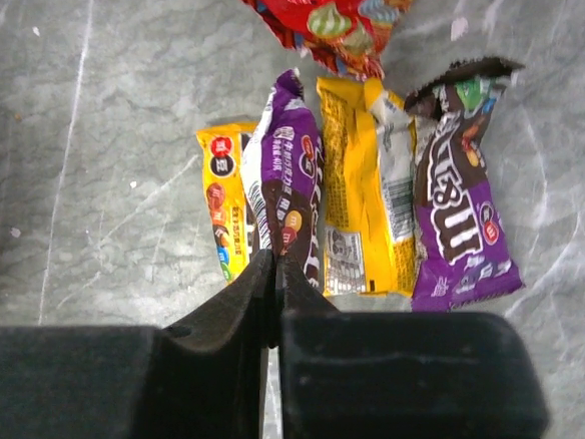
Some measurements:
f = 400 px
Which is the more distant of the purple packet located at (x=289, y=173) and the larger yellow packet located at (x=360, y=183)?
The larger yellow packet.
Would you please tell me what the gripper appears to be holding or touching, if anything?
The gripper's dark fingertips are over the lower part of a purple and brown packet, though it's hard to tell whether they are touching it.
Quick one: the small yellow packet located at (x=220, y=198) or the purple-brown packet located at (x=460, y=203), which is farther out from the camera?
The small yellow packet.
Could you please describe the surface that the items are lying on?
They are lying on a grey, marble-like surface with pale veins.
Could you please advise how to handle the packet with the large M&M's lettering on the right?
Grip it gently so that the soft wrapper doesn't tear and the sweets inside aren't crushed.
